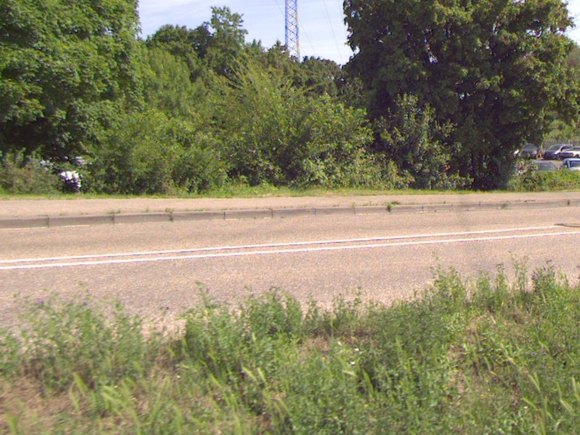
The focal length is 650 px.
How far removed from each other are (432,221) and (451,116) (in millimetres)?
11341

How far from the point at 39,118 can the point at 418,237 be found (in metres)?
11.4

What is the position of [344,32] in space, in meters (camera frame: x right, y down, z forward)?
(2.22, -7.22, 25.90)

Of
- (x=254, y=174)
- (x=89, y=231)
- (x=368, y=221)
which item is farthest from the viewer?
(x=254, y=174)

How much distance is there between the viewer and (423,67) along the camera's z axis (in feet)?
70.2

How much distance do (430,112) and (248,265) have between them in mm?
17259

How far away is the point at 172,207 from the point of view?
1170 centimetres

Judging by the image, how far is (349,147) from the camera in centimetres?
2120

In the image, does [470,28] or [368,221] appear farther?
[470,28]

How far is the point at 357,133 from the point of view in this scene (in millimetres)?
19429

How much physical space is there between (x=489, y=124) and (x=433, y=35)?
3.66 metres

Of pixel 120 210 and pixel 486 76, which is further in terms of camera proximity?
pixel 486 76

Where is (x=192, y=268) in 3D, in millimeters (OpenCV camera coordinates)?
(-870, 435, 6094)

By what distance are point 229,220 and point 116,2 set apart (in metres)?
10.1

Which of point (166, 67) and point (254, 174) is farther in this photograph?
point (166, 67)

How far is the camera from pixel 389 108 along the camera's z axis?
22603 mm

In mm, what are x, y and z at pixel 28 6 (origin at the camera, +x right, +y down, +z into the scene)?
(-5763, -4495, 14594)

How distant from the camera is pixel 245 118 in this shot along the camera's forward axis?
19.5 m

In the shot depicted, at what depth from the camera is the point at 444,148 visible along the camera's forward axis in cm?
2022

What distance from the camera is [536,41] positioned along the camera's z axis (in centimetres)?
2105

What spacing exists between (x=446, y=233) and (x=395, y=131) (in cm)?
1159

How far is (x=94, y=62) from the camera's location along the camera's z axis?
16.9 metres

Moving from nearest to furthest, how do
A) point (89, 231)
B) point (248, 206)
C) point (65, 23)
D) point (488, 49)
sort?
1. point (89, 231)
2. point (248, 206)
3. point (65, 23)
4. point (488, 49)
